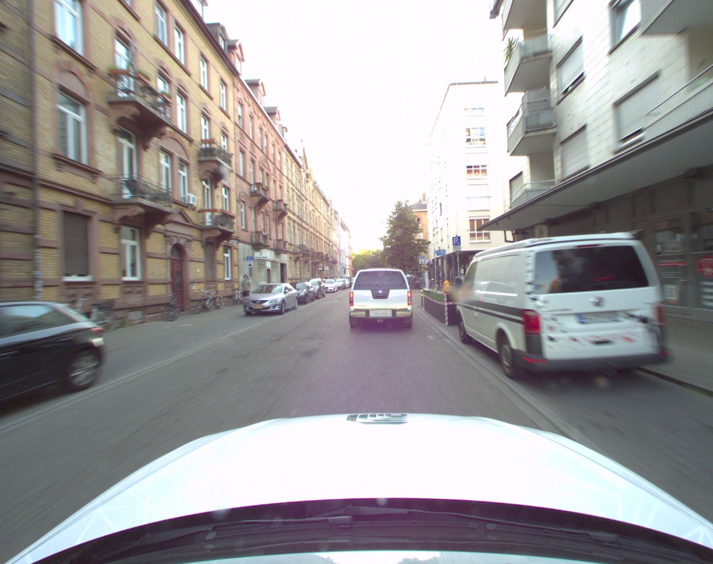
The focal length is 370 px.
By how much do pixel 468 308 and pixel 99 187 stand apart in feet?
41.7

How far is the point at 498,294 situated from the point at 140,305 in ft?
45.0

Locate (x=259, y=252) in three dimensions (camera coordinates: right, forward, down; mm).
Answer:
(-7219, 27809, -2196)

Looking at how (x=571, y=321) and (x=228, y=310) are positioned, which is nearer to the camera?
(x=571, y=321)

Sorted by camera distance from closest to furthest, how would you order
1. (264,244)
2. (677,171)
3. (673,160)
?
(673,160) → (677,171) → (264,244)

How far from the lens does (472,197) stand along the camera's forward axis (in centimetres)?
3168

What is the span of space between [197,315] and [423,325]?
1144cm

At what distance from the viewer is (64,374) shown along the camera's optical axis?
18.1 ft

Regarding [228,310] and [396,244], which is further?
[396,244]

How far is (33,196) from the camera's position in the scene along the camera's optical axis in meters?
10.4

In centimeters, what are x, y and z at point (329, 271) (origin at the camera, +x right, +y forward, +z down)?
(-520, 7175, -204)

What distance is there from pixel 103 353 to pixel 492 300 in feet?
20.8

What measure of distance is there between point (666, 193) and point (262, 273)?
26924 millimetres

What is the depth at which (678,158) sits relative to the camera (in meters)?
7.21

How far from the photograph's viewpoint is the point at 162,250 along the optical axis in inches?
641

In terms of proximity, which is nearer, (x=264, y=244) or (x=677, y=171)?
(x=677, y=171)

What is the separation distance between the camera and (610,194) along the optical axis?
10490mm

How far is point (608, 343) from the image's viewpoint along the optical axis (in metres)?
4.53

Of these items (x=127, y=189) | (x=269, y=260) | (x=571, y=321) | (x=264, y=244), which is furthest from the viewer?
(x=269, y=260)

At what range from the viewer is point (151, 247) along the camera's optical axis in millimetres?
15522

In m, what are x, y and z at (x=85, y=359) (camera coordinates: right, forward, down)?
(-4.18, 5.92, 1.17)

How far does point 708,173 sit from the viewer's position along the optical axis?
7539mm

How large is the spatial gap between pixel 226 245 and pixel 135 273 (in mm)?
8490
